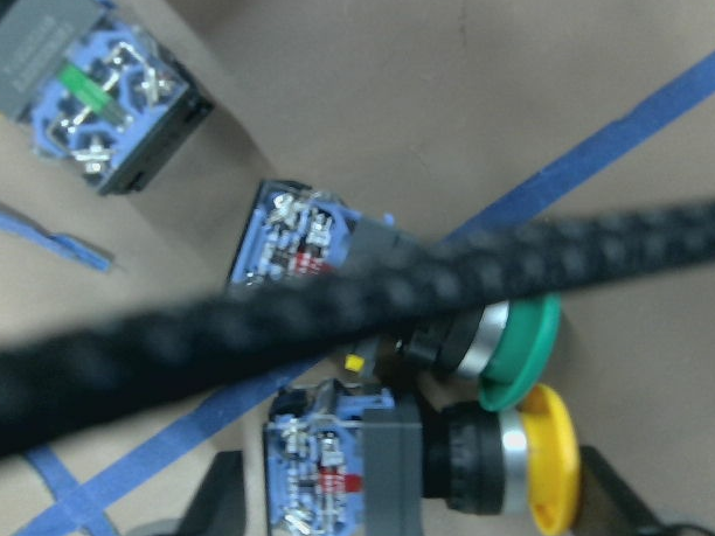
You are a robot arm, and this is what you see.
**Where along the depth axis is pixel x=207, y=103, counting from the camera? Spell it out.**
six inches

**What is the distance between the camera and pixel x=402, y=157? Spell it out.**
six inches

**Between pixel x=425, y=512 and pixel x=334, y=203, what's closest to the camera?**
pixel x=334, y=203

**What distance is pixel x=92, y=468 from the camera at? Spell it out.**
six inches

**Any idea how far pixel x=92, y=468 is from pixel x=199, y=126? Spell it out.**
four inches

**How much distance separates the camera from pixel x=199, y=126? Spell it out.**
six inches

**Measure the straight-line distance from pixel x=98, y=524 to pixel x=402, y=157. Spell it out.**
six inches

